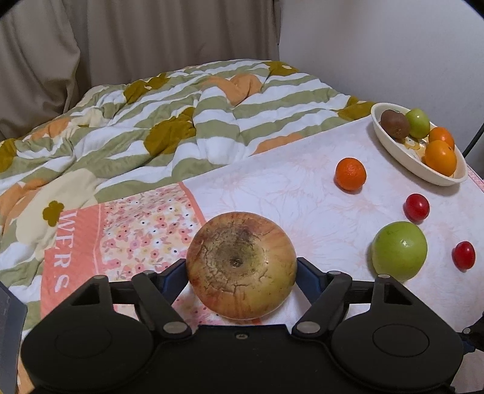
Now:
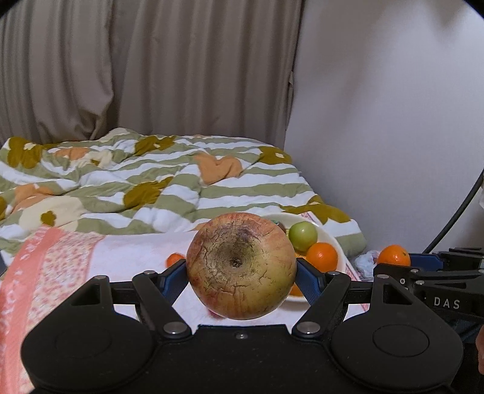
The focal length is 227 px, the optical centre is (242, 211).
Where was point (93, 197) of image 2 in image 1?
[102, 160]
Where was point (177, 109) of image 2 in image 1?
[156, 47]
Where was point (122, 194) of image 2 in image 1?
[141, 142]
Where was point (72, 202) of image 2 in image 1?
[78, 177]
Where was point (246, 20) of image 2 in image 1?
out of view
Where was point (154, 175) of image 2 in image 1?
[167, 111]
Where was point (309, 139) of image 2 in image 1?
[312, 47]
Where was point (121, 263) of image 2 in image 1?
[265, 202]
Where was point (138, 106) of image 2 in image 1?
[110, 57]
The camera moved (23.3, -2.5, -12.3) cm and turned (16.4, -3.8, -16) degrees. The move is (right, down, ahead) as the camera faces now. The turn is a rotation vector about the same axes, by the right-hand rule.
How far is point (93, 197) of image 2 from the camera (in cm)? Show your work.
Same point in image 1: (102, 160)
Lens distortion: too large to triangulate
Depth ≈ 69.4 cm
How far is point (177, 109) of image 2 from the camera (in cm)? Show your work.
Same point in image 1: (156, 47)
Lens distortion: too large to triangulate
Depth ≈ 127.4 cm
